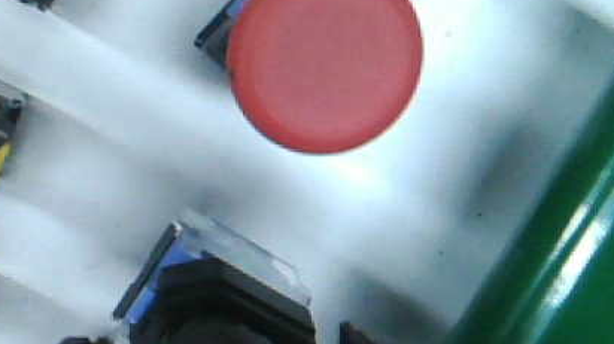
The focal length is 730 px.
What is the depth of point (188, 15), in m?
0.210
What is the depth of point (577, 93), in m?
0.225
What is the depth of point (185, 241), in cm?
16.1
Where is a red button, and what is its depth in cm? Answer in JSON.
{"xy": [324, 61], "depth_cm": 14.1}
